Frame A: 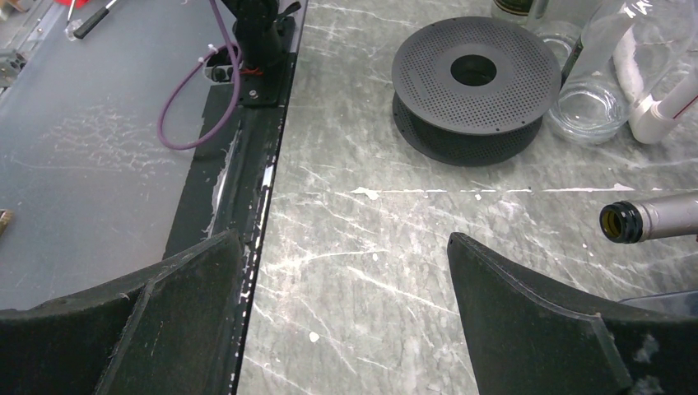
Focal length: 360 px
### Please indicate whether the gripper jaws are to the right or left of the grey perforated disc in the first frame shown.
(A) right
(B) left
B

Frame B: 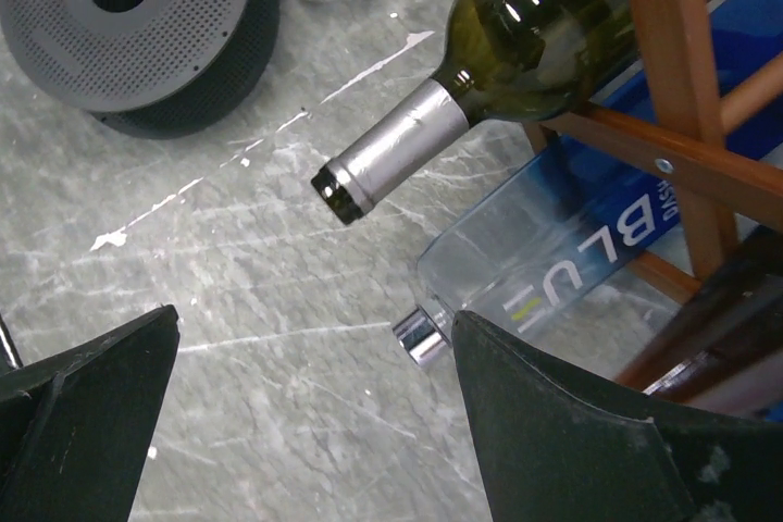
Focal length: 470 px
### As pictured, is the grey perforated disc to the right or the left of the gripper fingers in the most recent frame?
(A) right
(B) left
B

